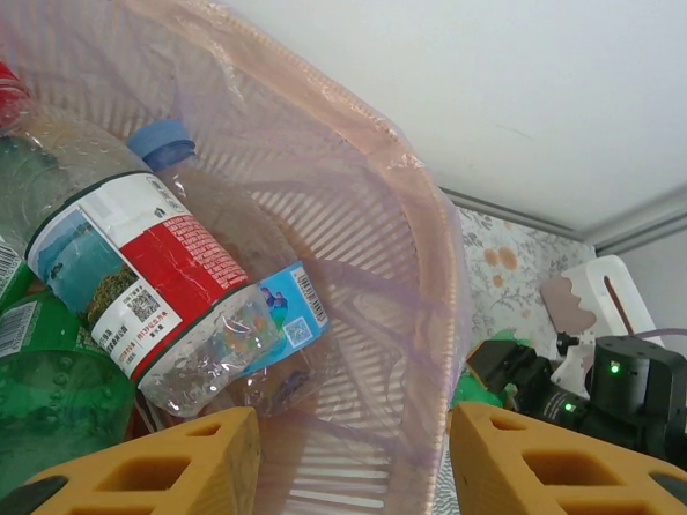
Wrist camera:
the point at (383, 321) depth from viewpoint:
22.9 cm
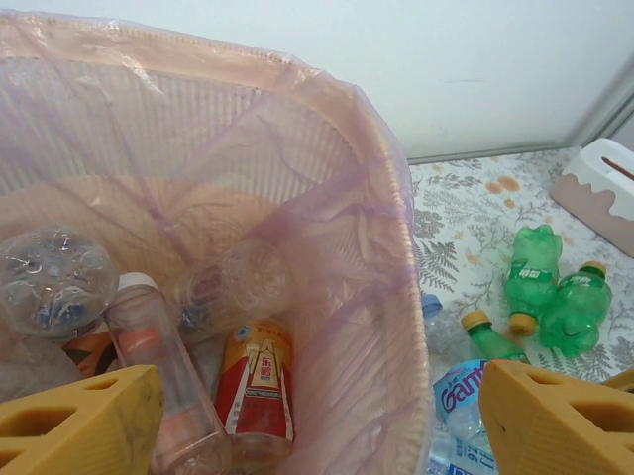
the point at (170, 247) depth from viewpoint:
33.6 cm
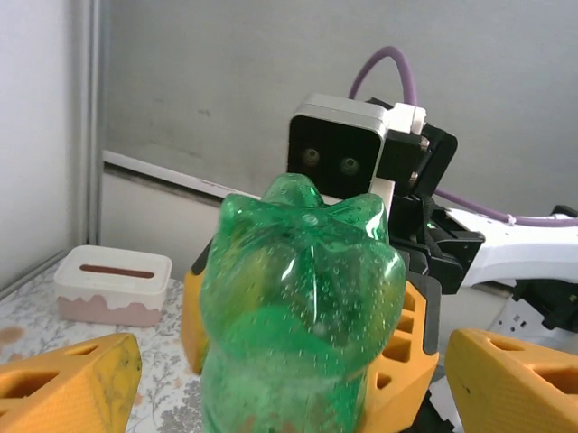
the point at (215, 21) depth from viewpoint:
68.7 cm
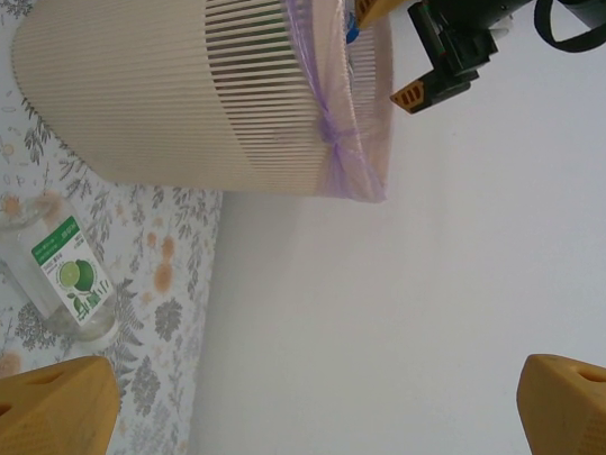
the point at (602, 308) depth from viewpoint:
60.6 cm
